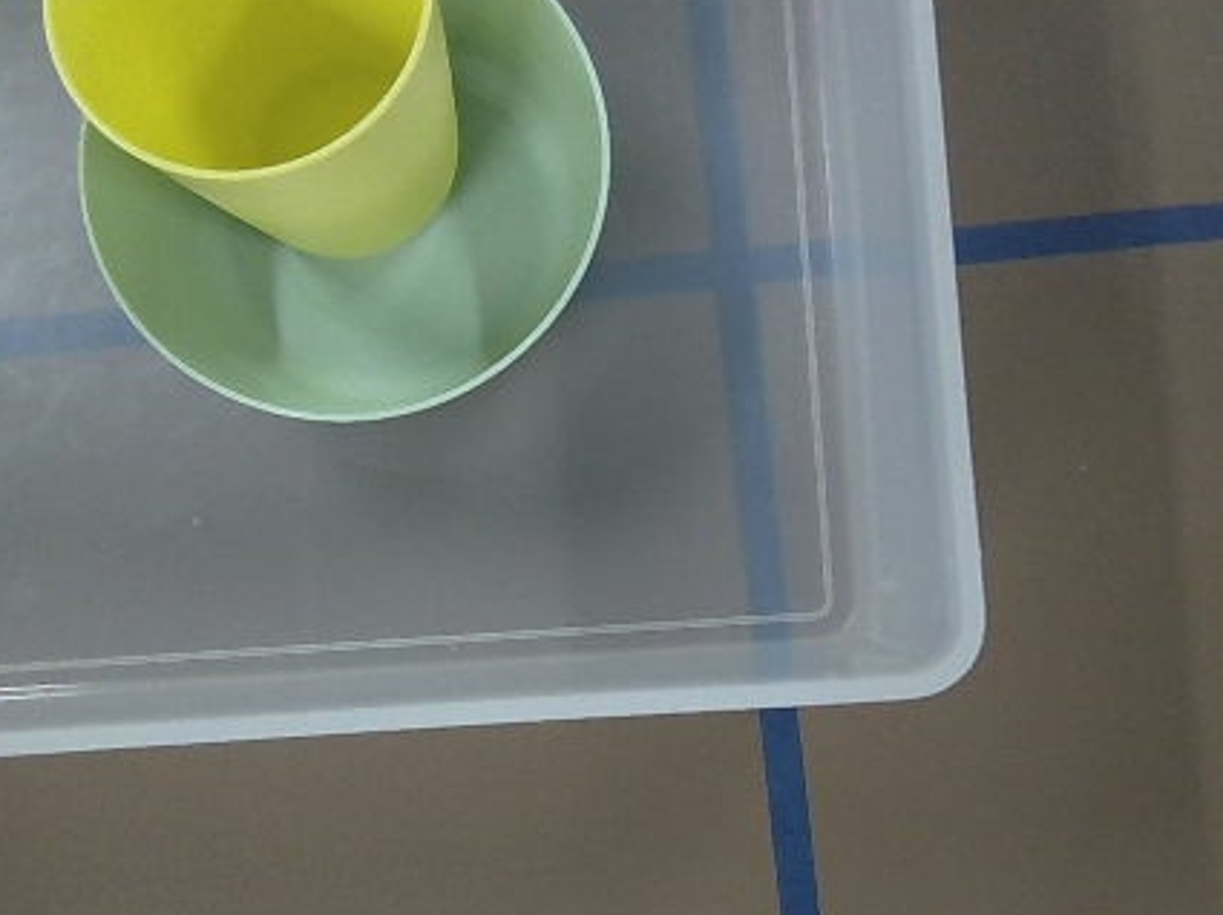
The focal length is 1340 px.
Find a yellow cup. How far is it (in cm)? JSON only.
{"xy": [243, 12], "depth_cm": 31.7}
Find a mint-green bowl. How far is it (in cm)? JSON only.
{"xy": [300, 335], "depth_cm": 34.2}
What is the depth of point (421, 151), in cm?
30.1
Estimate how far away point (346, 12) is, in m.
0.328
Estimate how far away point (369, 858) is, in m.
0.339
